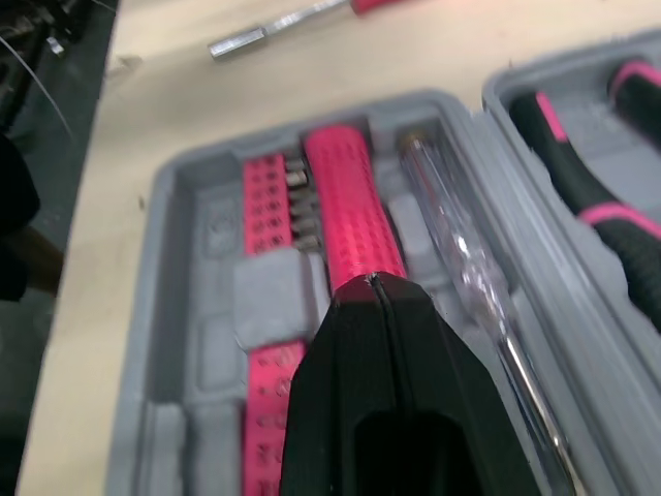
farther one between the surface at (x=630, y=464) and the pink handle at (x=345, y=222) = pink handle at (x=345, y=222)
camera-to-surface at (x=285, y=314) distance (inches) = 4.6
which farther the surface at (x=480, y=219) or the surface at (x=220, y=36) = surface at (x=220, y=36)
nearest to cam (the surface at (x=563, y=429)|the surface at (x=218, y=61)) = surface at (x=563, y=429)
